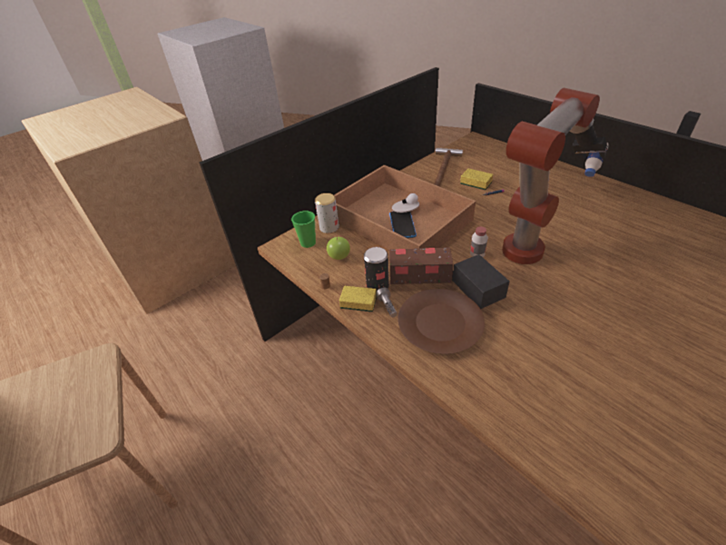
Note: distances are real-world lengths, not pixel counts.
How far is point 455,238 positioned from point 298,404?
3.096ft

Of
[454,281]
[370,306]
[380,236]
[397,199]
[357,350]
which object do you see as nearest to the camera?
[370,306]

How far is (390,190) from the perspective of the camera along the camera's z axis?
63.31 inches

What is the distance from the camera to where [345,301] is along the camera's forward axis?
1.156 meters

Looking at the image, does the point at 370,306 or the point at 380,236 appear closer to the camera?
the point at 370,306

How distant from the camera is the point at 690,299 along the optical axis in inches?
44.14

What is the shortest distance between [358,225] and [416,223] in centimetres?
20.0

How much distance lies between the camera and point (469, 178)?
1576 mm

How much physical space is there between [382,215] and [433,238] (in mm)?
268

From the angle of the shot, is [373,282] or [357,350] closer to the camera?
[373,282]

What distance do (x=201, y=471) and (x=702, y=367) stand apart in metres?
1.587

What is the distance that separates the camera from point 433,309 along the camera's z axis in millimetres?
1150

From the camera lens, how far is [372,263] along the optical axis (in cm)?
113.6

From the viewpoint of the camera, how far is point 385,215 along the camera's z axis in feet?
4.883

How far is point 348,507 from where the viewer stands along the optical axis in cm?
145.1

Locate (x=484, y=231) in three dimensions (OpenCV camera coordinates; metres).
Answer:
(0.355, -0.121, 1.245)

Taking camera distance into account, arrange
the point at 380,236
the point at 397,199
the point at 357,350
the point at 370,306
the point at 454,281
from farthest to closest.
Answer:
1. the point at 357,350
2. the point at 397,199
3. the point at 380,236
4. the point at 454,281
5. the point at 370,306

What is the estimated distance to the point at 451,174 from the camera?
5.470 ft

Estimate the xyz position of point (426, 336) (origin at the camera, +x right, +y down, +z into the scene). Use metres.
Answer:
(0.161, 0.163, 1.084)

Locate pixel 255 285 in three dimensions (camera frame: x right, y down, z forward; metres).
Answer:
(-0.454, 0.056, 1.796)

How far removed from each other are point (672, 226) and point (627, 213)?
13.3 cm

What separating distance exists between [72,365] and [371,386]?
3.551ft

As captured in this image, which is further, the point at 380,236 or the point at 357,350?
the point at 357,350
